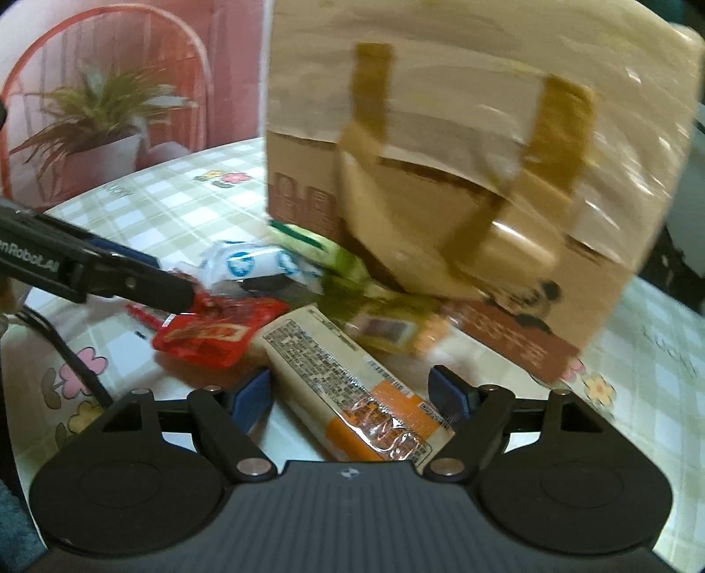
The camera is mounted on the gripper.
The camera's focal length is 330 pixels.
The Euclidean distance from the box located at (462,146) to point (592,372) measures 178mm.
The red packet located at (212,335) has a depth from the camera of 156mm.
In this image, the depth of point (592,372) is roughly 183mm.
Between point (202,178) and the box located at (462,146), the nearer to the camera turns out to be the box located at (462,146).
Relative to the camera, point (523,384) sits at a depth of 175mm.
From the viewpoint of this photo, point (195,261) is 246mm away.
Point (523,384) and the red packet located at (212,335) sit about 180mm from each other.
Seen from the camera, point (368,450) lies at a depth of 102mm.
